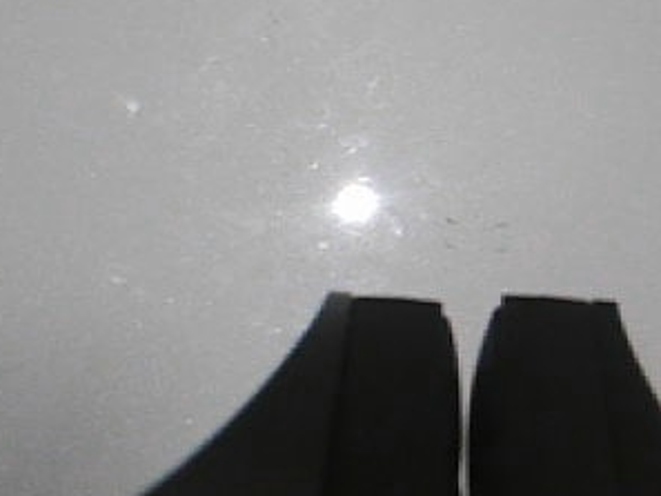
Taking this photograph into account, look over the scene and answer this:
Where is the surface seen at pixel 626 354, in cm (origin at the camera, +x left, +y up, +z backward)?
(-2.8, -1.0, -10.4)

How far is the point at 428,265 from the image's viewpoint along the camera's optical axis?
31.1 cm

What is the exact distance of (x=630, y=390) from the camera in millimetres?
98

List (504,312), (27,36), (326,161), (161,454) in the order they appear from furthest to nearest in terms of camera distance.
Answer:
(27,36)
(326,161)
(161,454)
(504,312)

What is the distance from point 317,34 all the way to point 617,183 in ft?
0.356

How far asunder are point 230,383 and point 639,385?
204mm

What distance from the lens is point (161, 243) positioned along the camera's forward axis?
315 millimetres

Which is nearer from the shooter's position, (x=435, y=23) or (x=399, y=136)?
(x=399, y=136)

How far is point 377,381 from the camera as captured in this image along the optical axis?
0.327 ft

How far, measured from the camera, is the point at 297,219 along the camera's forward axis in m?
0.319

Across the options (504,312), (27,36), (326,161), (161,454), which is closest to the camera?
(504,312)

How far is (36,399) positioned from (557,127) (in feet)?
0.548

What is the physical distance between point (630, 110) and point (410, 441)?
0.881 feet

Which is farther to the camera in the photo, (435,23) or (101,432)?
(435,23)

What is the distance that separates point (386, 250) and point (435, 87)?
0.062 metres

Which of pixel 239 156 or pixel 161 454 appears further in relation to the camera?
pixel 239 156

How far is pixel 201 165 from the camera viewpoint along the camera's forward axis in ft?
1.077

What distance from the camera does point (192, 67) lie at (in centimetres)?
34.6

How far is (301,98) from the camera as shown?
340mm

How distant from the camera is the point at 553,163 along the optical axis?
1.078 ft

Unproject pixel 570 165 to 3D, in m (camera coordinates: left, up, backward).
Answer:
(-0.073, 0.025, -0.328)

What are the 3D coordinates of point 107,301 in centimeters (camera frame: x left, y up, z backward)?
(5.9, -1.4, -30.7)

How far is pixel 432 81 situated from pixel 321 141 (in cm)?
4.2
